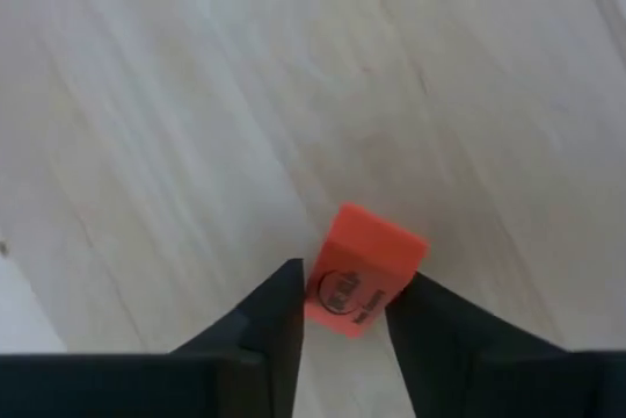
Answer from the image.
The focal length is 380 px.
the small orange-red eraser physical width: 2.1 centimeters
